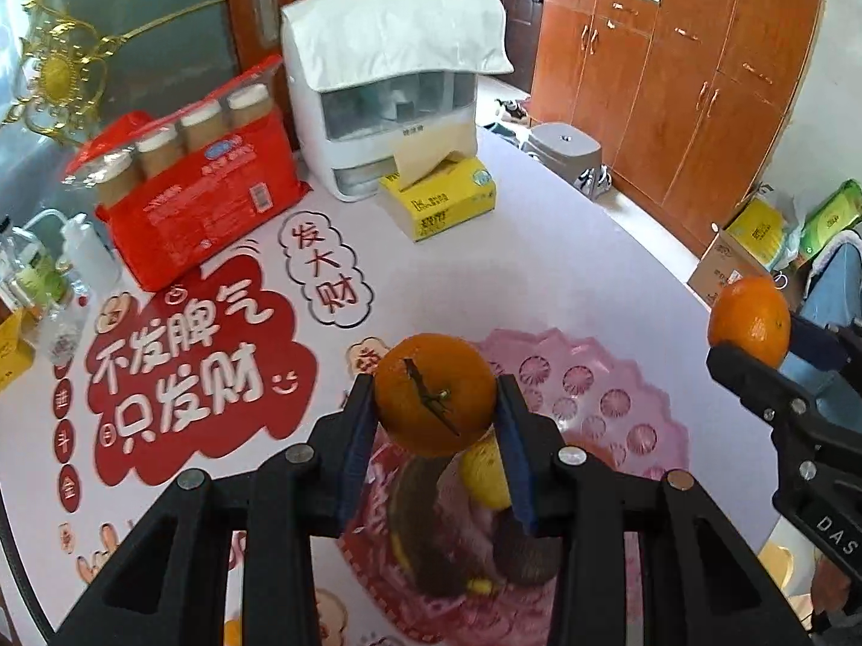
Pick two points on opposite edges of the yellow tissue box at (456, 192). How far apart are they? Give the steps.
Real size ≈ 14.7 cm
Edges: (389, 212), (494, 181)
Size in pixels = √((494 − 389)² + (212 − 181)²) = 109 px
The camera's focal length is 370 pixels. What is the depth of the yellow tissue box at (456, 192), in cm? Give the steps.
Depth = focal length × real size ÷ size in pixels = 370 × 14.7 ÷ 109 = 49.9 cm
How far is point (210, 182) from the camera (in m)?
0.397
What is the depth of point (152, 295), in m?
0.418
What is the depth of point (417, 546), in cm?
20.4
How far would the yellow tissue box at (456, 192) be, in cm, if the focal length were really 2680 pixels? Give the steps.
Depth = focal length × real size ÷ size in pixels = 2680 × 14.7 ÷ 109 = 361.4 cm
